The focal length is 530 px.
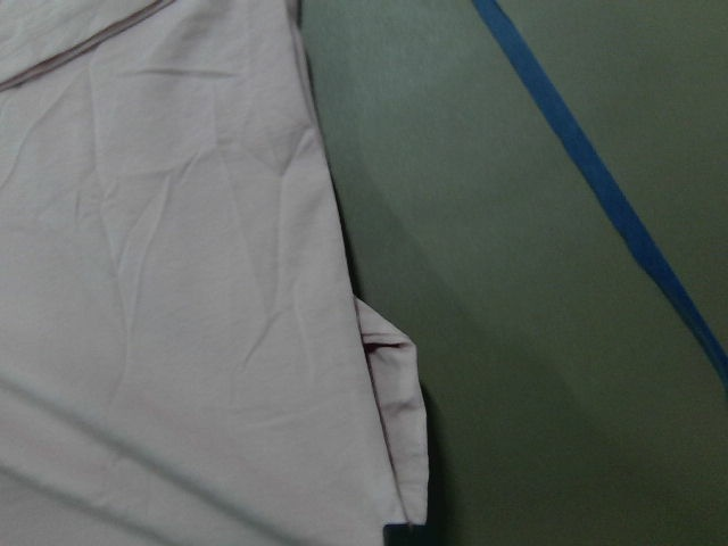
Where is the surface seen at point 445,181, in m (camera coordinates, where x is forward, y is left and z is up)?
(0.225, -0.034, 0.039)

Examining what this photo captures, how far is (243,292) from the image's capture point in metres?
0.24

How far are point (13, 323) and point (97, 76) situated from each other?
0.417 feet

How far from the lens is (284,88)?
24.4 cm

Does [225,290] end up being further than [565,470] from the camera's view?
Yes

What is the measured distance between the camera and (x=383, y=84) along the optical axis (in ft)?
0.77

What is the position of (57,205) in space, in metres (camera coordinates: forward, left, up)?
(0.258, 0.151, 0.032)

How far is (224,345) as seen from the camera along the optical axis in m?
0.24

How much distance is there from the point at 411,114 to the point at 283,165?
0.202 ft

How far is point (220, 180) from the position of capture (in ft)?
0.80

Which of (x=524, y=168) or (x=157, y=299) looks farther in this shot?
(x=157, y=299)

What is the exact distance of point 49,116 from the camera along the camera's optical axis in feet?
0.84

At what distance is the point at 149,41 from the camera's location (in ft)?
0.85

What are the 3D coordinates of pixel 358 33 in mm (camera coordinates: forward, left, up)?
(241, 3, 109)

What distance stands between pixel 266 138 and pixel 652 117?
16.5 cm

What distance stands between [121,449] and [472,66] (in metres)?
0.23

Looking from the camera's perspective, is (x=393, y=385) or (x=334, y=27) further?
(x=334, y=27)

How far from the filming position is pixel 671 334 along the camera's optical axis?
20.4cm

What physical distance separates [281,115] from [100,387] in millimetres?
151

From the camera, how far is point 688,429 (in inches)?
7.84

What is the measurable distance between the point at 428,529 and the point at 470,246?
0.383 feet
